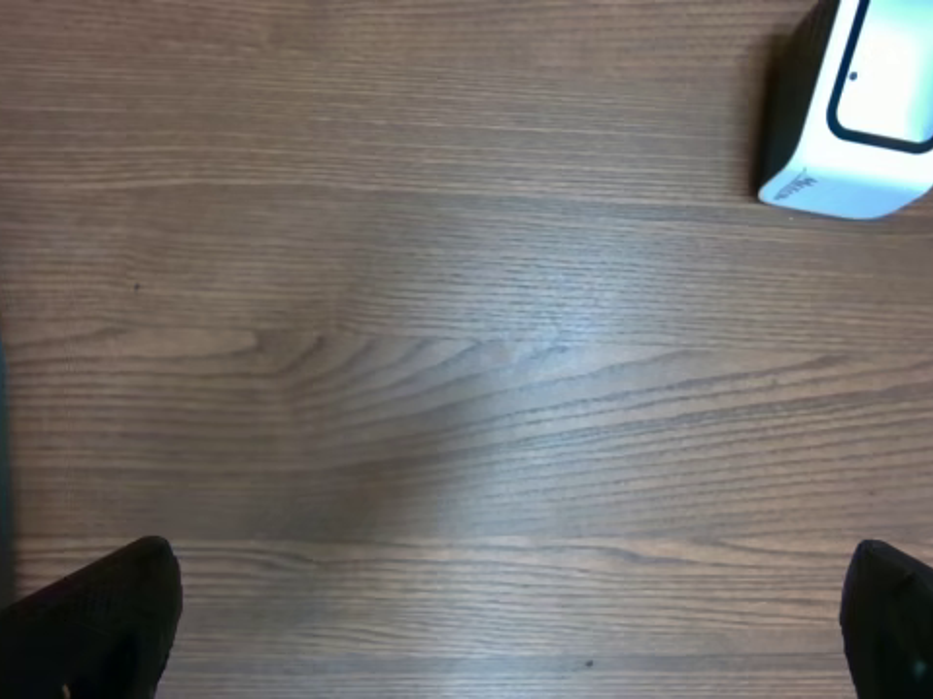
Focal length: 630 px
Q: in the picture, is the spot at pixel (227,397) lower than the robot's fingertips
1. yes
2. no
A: 2
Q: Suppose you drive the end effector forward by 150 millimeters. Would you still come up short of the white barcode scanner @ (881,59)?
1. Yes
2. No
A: 1
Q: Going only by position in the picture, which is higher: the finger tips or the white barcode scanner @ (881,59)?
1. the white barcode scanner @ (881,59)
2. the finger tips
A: 1
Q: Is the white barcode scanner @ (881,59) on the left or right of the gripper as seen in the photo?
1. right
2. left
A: 1
